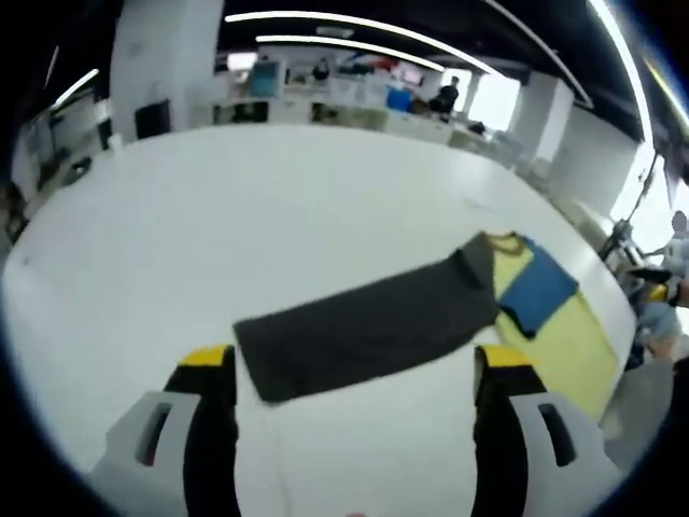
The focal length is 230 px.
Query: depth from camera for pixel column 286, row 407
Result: about 15.3 cm
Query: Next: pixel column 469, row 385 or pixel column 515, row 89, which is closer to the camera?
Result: pixel column 469, row 385
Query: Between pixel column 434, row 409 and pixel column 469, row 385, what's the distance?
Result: about 5.2 cm
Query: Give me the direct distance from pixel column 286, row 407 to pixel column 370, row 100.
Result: about 252.9 cm
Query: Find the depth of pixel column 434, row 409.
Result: about 16.8 cm
